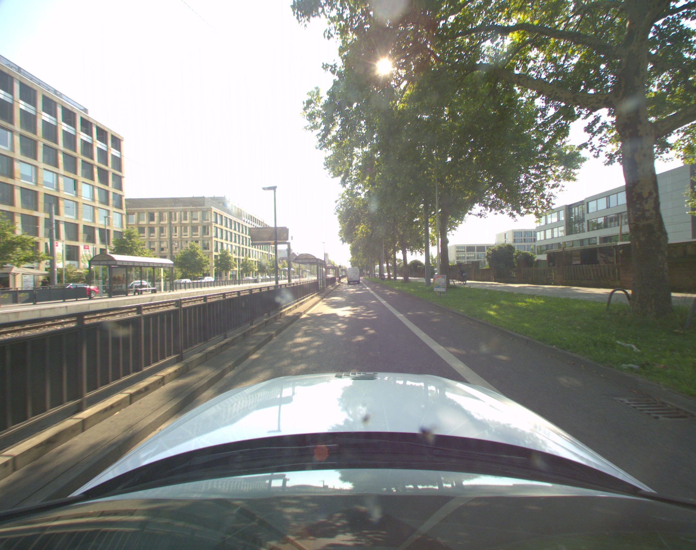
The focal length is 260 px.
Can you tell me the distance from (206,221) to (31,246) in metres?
46.5

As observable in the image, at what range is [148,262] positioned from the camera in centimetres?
2040

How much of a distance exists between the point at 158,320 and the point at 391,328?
21.6 ft

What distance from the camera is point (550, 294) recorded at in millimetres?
13566

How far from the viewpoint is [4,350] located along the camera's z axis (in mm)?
4351

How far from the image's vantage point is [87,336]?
17.7 feet

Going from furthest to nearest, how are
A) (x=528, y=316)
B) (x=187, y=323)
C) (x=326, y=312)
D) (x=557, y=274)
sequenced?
1. (x=557, y=274)
2. (x=326, y=312)
3. (x=528, y=316)
4. (x=187, y=323)

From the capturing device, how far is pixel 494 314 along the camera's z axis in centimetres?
823

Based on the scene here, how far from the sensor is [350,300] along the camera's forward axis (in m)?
15.7

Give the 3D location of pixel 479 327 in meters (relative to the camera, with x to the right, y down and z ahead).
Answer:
(3.43, 1.43, 7.03)

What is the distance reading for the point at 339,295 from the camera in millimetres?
19482

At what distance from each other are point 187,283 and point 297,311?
76.1 ft

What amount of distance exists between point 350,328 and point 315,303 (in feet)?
22.5

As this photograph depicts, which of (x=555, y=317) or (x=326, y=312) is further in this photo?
(x=326, y=312)

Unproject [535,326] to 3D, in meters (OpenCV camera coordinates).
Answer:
(4.55, 1.30, 6.50)

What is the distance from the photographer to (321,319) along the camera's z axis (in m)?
9.15

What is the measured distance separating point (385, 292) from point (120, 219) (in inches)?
2368

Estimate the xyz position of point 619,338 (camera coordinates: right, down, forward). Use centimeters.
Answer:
(522, 125, 510)

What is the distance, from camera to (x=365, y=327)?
7460 millimetres

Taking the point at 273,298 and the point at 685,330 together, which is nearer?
the point at 685,330

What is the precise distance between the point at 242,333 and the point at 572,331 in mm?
7265

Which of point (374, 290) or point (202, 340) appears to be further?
point (374, 290)

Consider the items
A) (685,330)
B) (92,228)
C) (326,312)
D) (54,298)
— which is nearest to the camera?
(685,330)
